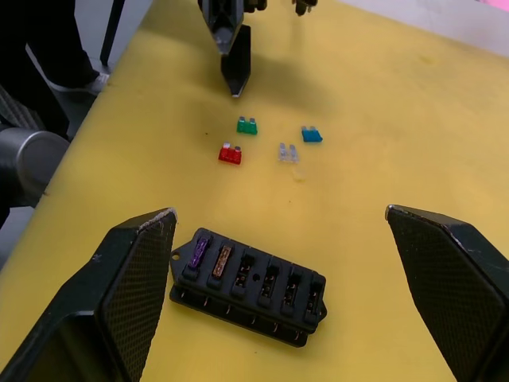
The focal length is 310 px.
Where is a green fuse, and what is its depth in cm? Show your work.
Pixel: (248, 127)
Opposite edges: (237, 124), (256, 126)
Size in pixels = √((256 − 237)² + (126 − 124)²) = 19 px
Actual size ≈ 1.7 cm
Depth = focal length × actual size ÷ size in pixels = 310 × 1.7 ÷ 19 = 27.7 cm
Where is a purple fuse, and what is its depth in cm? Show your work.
Pixel: (202, 244)
Opposite edges: (192, 267), (205, 237)
Size in pixels = √((205 − 192)² + (267 − 237)²) = 33 px
Actual size ≈ 2.0 cm
Depth = focal length × actual size ÷ size in pixels = 310 × 2.0 ÷ 33 = 18.8 cm
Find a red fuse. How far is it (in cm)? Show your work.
Pixel: (232, 155)
Opposite edges: (220, 150), (241, 155)
Size in pixels = √((241 − 220)² + (155 − 150)²) = 22 px
Actual size ≈ 1.7 cm
Depth = focal length × actual size ÷ size in pixels = 310 × 1.7 ÷ 22 = 24.0 cm
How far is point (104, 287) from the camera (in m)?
0.060
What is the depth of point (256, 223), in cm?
23.2
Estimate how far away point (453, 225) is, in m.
0.076
